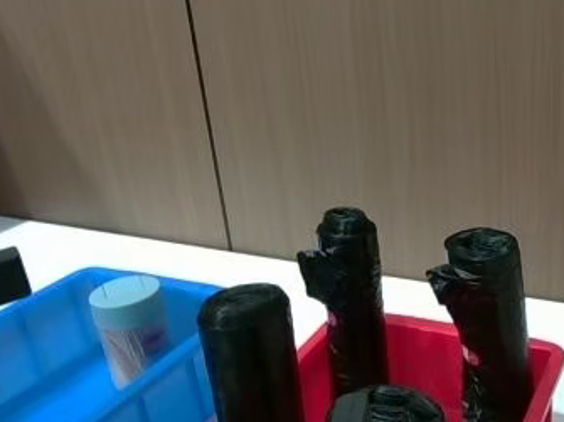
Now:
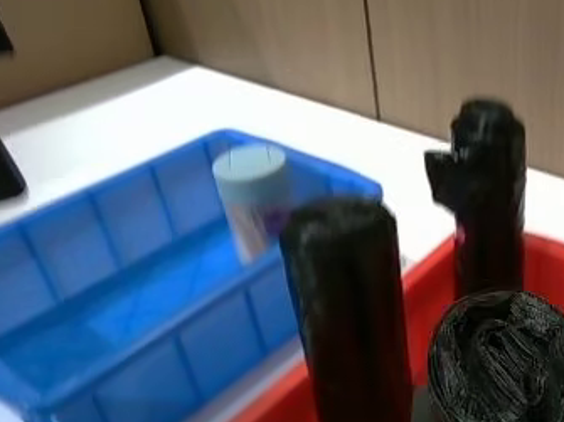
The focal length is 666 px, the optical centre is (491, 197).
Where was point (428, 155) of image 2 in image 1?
[300, 255]
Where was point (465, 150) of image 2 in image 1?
[330, 247]
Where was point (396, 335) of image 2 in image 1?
[295, 393]
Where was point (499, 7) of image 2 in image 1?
[336, 139]
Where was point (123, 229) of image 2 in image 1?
out of view
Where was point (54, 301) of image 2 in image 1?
out of view
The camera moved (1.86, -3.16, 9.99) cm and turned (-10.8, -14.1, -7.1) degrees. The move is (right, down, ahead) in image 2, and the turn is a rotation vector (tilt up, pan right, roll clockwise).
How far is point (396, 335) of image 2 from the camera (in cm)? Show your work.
Same point in image 1: (295, 393)
Lens distortion: small
With the camera's turn undone = (295, 393) rotated by (10.8, 14.1, 7.1) degrees = (454, 243)
Disparity in y = 243 - 335 = -92 px
Pixels from centre = 243 - 197 = 46 px
Depth = (focal length · move down - pixels from centre · move ahead) / disparity = (666 · (-3.16) - 46 · 9.99) / (-92) = (-2104.56 - 459.54) / (-92) = -2564.1 / (-92) = 27.9 cm
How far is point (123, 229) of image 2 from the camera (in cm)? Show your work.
Same point in image 1: out of view, so can't triangulate
Estimated depth ≈ 48.1 cm
